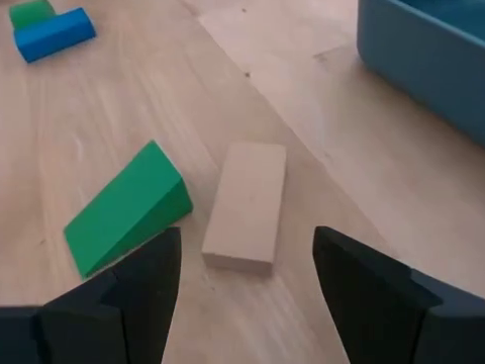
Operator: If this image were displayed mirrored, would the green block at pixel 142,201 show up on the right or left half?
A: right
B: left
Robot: A
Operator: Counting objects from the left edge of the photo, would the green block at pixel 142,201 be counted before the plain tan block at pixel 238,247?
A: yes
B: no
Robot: A
